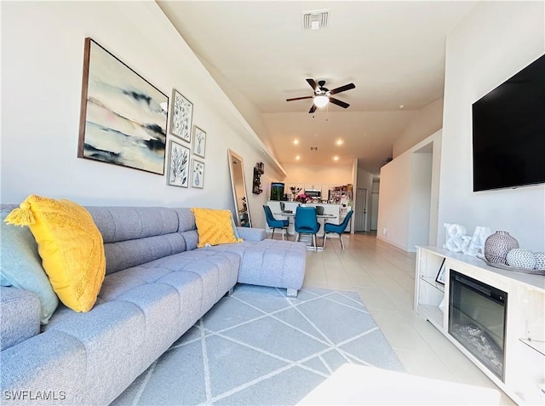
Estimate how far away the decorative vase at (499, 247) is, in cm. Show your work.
Edges: (484, 246), (519, 246)
True size ≈ 21.6 cm
Apparent size = 519 - 484 = 35 px
Focal length ≈ 230 px
Distance from the camera = focal length * true size / apparent size = 230 * 21.6 / 35 = 141.9 cm
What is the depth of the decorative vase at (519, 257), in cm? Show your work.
Edges: (505, 259), (535, 259)
True size ≈ 16.6 cm
Apparent size = 535 - 505 = 30 px
Distance from the camera = focal length * true size / apparent size = 230 * 16.6 / 30 = 127.3 cm
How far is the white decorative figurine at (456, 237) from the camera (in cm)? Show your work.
Edges: (454, 223), (454, 252)
True size ≈ 23.7 cm
Apparent size = 252 - 223 = 29 px
Distance from the camera = focal length * true size / apparent size = 230 * 23.7 / 29 = 188.0 cm
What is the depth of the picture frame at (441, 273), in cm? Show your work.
Edges: (445, 259), (436, 282)
True size ≈ 21.2 cm
Apparent size = sqrt((445 - 436)^2 + (282 - 259)^2) = 25 px
Distance from the camera = focal length * true size / apparent size = 230 * 21.2 / 25 = 195.0 cm
